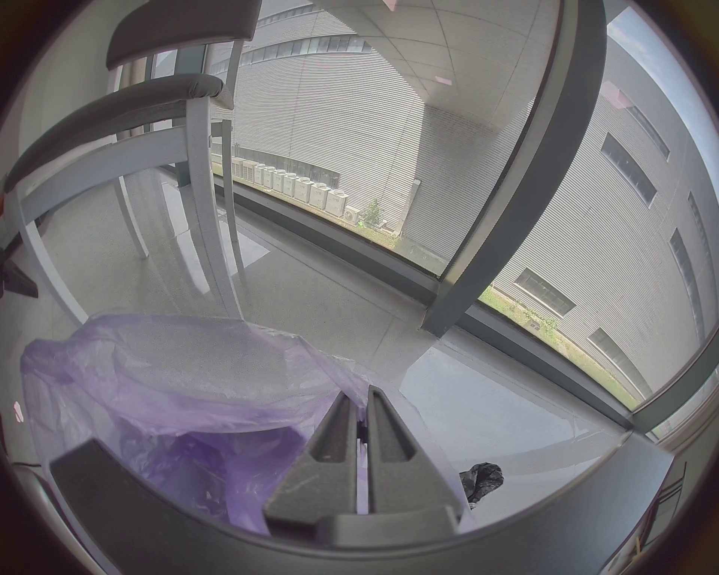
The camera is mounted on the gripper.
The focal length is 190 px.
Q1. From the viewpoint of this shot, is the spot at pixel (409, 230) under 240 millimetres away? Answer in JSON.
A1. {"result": false}

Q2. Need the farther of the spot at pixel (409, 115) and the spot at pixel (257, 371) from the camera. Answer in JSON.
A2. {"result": "spot at pixel (409, 115)"}

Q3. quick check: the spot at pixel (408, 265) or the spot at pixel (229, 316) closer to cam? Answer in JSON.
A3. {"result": "spot at pixel (229, 316)"}

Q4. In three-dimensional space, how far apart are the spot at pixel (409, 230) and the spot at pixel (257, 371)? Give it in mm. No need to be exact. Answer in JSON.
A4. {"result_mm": 533}

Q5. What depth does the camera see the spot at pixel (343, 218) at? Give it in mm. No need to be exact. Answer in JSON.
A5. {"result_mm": 653}

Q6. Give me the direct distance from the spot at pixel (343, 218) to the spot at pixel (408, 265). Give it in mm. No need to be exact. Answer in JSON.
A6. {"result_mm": 273}

